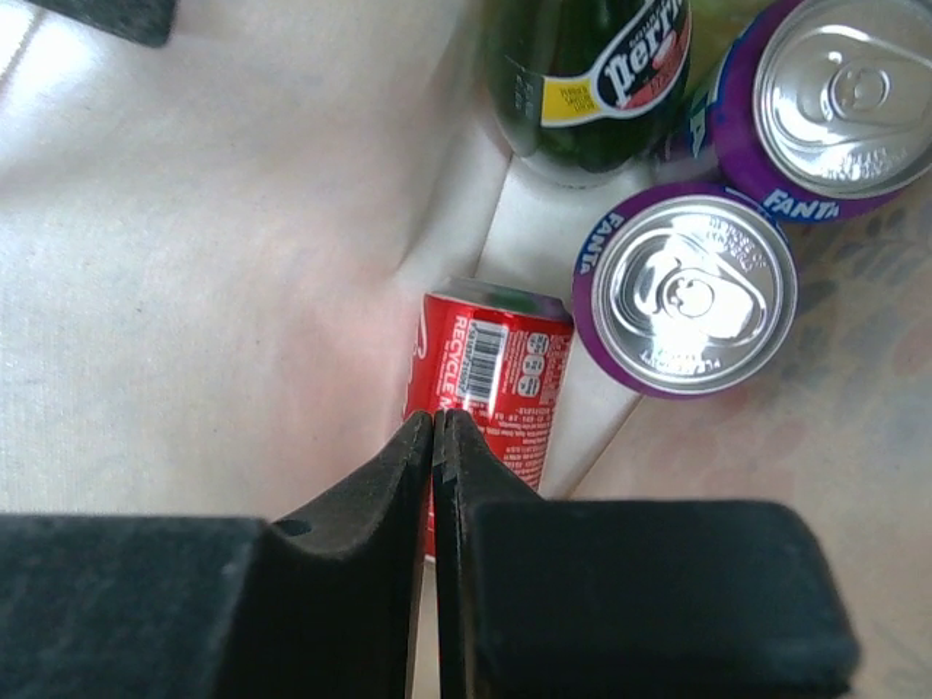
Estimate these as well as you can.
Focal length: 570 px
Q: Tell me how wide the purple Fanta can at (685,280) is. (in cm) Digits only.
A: 6.1
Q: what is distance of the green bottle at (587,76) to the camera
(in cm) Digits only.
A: 15.0
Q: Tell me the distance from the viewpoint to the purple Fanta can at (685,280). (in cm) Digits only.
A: 15.9
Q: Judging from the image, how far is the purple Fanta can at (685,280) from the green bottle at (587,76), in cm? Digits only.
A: 6.1
